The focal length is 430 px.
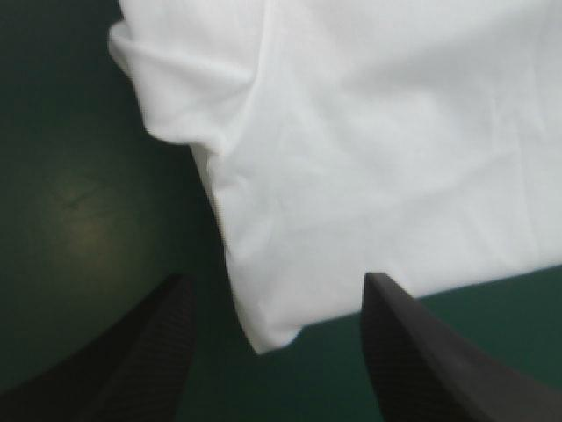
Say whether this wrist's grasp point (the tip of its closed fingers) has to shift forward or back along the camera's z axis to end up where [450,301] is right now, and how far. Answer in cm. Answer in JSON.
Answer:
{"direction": "forward", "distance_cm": 7.1}

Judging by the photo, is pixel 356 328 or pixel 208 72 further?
pixel 356 328

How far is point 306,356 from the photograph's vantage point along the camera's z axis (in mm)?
185

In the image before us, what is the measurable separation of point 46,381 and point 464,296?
0.171m

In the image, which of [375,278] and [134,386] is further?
[375,278]

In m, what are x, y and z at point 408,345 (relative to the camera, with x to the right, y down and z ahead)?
(0.025, 0.030, 0.085)

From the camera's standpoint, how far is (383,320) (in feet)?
0.329

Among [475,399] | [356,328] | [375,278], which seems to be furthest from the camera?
[356,328]

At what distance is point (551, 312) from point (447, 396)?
6.31 inches

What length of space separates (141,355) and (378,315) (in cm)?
5.5

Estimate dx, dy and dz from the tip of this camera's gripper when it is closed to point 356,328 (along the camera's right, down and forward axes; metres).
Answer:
(0.032, 0.027, 0.064)

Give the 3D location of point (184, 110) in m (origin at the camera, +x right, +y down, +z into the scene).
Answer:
(-0.026, -0.022, 0.124)

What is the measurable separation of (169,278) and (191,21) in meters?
0.068

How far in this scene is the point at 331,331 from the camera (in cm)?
18.5

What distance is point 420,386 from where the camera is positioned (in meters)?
0.079

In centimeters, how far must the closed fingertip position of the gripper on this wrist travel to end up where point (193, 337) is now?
2.6

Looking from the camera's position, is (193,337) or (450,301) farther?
(450,301)

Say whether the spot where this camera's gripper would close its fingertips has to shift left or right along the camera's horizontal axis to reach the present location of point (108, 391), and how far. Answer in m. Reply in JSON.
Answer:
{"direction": "left", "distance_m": 0.027}

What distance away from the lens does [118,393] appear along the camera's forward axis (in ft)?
0.221

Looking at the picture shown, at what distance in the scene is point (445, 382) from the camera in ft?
0.225

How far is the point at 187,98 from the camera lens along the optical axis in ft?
0.403

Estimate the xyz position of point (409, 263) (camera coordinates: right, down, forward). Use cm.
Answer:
(5.4, 3.0, 17.9)

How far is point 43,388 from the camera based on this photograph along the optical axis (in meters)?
0.067

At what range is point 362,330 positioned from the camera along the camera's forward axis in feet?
0.390

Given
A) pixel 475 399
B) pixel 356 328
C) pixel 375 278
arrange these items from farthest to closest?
pixel 356 328, pixel 375 278, pixel 475 399
